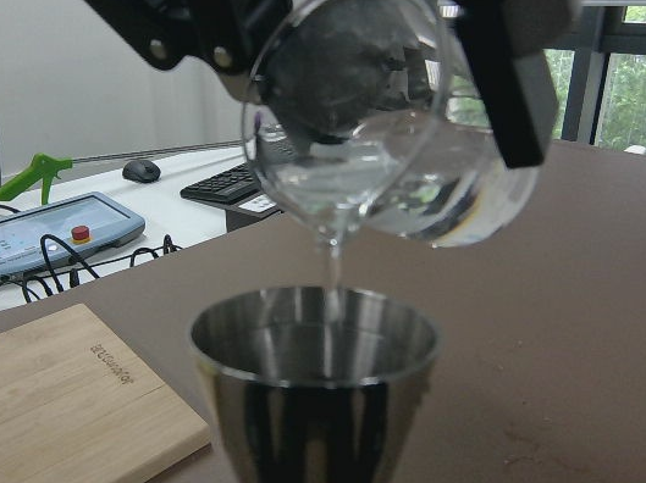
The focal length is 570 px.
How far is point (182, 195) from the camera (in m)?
1.225
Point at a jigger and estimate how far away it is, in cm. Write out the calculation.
Position in the image: (314, 393)
Endpoints: (206, 395), (421, 395)
Size in pixels = 421 - 206 = 215 px
True size ≈ 4.0 cm
Distance = focal length · true size / size in pixels = 570 · 4.0 / 215 = 10.6 cm
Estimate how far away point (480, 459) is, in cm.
41.0
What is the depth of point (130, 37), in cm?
16.1
